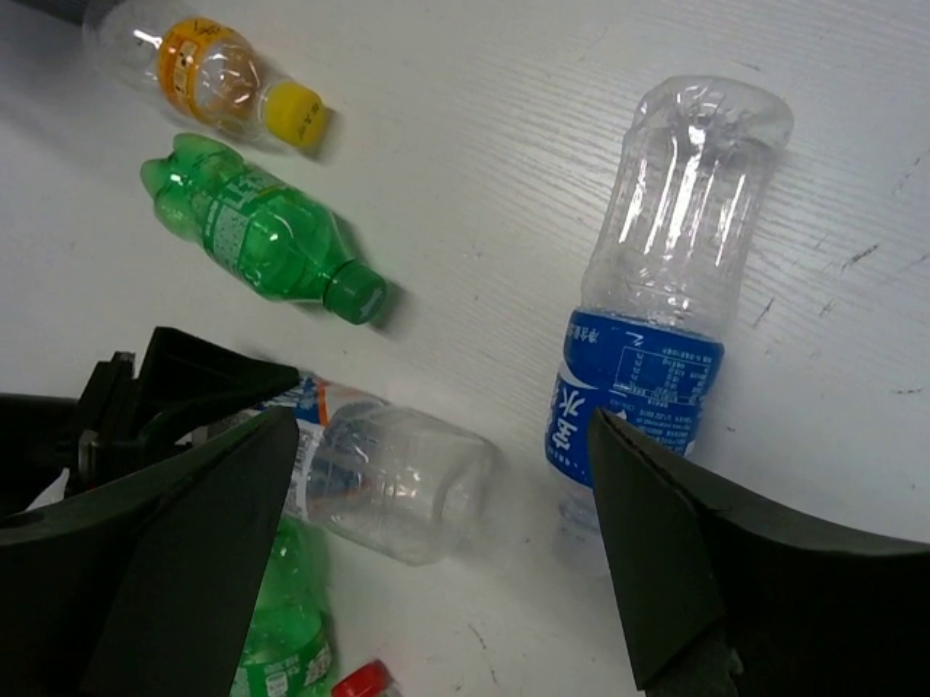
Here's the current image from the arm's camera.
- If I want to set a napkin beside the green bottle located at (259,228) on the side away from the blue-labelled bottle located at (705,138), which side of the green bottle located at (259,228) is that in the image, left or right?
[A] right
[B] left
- B
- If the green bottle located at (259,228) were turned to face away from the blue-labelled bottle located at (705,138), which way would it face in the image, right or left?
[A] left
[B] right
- A
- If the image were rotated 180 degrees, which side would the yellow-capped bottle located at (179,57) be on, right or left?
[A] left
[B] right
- B
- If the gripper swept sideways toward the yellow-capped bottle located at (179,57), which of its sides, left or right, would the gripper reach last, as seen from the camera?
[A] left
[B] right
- A
